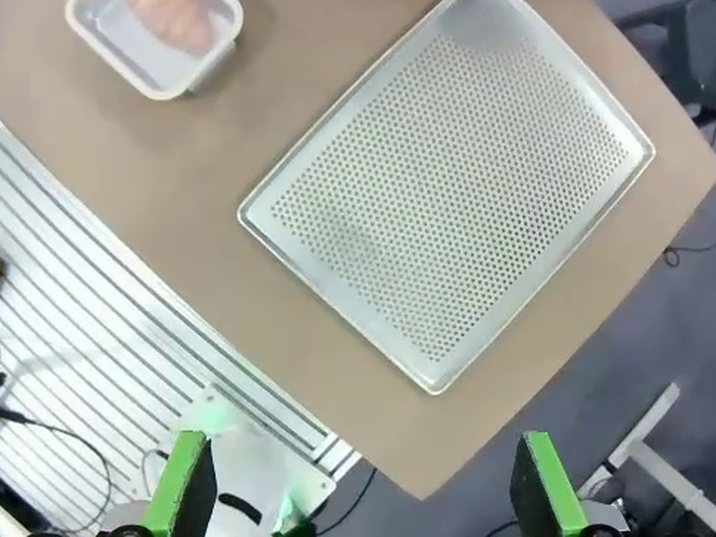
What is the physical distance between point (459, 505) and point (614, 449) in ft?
1.81

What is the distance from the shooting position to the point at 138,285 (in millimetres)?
714

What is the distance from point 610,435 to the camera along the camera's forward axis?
61.57 inches

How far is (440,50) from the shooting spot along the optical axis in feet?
1.84

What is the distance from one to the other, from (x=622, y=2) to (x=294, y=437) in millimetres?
1591

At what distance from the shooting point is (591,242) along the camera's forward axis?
59.4 cm

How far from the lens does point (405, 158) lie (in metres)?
0.57

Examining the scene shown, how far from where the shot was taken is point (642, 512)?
1598mm

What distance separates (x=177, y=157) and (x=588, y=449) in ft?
5.09

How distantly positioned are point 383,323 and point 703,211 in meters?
1.44

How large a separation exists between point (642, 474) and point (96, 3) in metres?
1.96

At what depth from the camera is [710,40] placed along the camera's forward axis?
1022 mm

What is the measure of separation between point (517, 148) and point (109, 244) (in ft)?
1.82

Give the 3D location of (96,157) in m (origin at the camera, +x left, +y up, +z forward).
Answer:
(0.299, 0.130, 0.557)

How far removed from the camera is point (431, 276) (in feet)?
1.93

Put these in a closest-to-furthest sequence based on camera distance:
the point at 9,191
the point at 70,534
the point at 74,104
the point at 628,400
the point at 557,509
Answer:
the point at 557,509 → the point at 74,104 → the point at 9,191 → the point at 70,534 → the point at 628,400

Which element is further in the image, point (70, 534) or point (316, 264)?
point (70, 534)

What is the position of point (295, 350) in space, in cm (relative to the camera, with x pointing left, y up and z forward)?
(6.9, -9.1, 59.3)

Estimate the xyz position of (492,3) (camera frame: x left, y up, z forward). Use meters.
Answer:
(-0.154, 0.308, 0.556)

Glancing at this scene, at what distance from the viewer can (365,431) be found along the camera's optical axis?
607 mm

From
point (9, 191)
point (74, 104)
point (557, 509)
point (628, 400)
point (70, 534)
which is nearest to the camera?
point (557, 509)

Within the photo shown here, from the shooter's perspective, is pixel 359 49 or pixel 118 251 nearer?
pixel 359 49

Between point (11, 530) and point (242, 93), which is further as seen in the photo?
point (11, 530)
